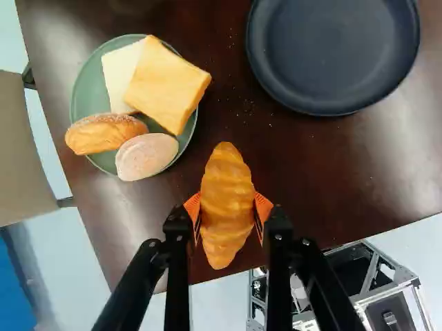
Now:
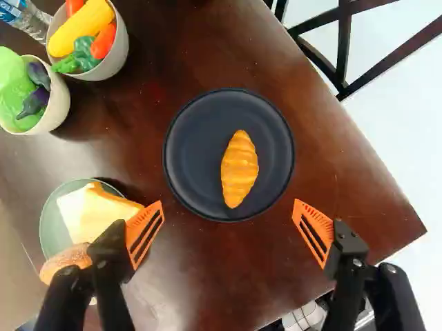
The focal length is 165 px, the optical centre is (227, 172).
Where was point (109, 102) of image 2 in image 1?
out of view
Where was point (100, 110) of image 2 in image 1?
out of view
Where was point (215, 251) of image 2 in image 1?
[283, 153]
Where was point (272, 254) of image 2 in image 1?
[353, 169]
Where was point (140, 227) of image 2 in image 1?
moved
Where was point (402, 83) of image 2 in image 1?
out of view
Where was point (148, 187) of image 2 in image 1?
[217, 62]
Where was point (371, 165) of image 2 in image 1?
out of view
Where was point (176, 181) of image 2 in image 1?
[258, 54]
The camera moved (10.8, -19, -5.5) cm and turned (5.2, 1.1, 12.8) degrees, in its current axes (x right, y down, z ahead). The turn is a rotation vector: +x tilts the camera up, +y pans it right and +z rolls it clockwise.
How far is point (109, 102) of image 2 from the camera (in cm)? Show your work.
In image 1: out of view, so can't triangulate
Depth by eye: about 36.8 cm
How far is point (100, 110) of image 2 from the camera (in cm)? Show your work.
In image 1: out of view, so can't triangulate
Depth by eye: about 37.1 cm
